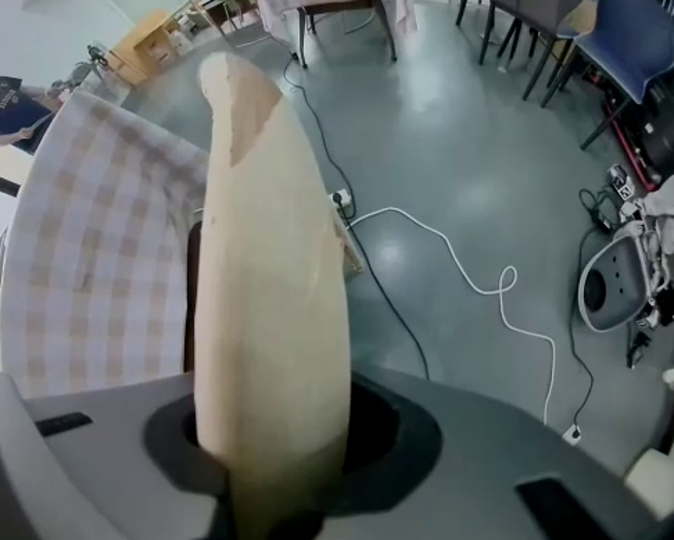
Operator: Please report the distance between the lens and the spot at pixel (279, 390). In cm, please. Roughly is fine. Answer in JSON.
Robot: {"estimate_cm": 6}
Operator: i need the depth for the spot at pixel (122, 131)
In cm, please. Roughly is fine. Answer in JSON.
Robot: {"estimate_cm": 21}
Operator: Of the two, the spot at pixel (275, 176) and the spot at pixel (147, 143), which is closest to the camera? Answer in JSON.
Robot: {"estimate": "spot at pixel (275, 176)"}
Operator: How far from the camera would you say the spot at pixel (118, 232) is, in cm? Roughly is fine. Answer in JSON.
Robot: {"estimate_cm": 23}
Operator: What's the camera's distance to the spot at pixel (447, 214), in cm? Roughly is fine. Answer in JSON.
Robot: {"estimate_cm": 73}
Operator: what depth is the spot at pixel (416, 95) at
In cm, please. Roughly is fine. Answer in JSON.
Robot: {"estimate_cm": 82}
